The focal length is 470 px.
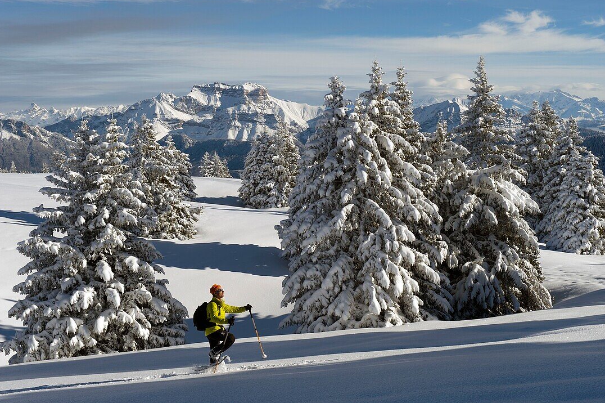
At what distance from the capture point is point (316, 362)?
8554mm

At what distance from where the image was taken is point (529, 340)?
854 cm

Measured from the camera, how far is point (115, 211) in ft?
55.7

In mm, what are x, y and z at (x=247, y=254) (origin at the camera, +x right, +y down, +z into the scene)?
(-3617, 3474, 30940)

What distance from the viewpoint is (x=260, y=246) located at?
108ft

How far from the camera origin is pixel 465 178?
64.8 ft

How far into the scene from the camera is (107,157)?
17.2 meters

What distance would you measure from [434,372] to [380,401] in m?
1.33

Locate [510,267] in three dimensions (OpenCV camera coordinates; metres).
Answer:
(8.27, 2.61, 18.77)

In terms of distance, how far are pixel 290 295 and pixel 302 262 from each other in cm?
146

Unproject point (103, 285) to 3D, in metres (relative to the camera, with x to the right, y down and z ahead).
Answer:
(-6.88, 2.89, 16.41)

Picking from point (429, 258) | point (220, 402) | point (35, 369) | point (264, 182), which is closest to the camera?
point (220, 402)

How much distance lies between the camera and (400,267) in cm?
1695

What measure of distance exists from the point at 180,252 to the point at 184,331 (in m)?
12.7

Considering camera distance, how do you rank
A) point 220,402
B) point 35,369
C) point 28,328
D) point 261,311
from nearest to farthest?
point 220,402 → point 35,369 → point 28,328 → point 261,311

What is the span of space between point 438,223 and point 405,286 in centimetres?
410

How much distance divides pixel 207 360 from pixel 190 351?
2.19 m

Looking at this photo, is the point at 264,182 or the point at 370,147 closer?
the point at 370,147

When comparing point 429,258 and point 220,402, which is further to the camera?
point 429,258

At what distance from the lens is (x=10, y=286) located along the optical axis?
2401cm

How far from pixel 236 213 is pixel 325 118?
2574 cm

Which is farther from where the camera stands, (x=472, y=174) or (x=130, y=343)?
(x=472, y=174)

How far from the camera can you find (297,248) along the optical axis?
2138 cm
